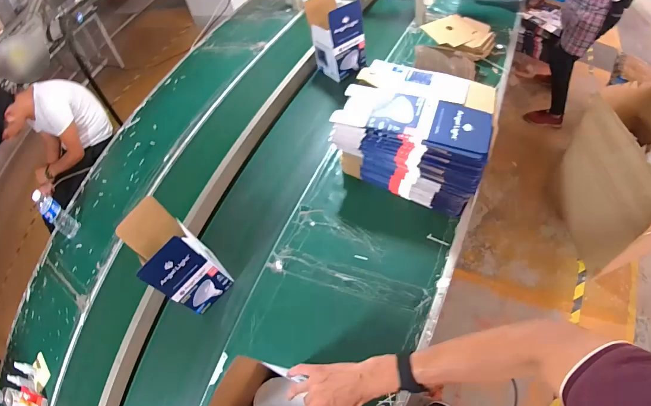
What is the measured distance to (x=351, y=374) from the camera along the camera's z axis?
487 mm

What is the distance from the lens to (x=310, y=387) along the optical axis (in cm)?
49.4

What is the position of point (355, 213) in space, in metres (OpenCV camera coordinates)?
(0.075, 0.027, 0.903)

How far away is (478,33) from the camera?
1.098 meters

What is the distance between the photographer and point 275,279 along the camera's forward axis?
0.848 metres

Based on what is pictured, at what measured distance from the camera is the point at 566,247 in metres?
1.428

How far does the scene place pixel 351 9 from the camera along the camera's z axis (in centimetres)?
99.9

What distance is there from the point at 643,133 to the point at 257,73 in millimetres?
1748

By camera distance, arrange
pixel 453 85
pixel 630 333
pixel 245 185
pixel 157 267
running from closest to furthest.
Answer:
1. pixel 157 267
2. pixel 453 85
3. pixel 245 185
4. pixel 630 333

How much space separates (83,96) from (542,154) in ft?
7.564

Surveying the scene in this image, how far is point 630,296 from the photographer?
1.266m

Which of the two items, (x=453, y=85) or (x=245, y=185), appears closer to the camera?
(x=453, y=85)

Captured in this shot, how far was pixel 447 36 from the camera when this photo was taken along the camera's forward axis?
1.105 metres

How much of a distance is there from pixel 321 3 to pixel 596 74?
86.71 inches

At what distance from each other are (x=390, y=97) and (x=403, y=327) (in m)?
0.521

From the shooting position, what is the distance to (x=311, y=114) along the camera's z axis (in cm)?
114.1

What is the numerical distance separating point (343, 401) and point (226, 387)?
20.4cm

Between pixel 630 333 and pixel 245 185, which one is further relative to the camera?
pixel 630 333

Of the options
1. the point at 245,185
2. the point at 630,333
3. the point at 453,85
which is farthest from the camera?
the point at 630,333

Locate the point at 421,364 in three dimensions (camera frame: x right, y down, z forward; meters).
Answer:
(0.118, 0.213, 0.433)

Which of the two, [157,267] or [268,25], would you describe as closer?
[157,267]

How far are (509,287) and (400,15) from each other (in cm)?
129.7

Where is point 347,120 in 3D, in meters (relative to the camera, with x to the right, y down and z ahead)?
(0.046, -0.189, 0.817)
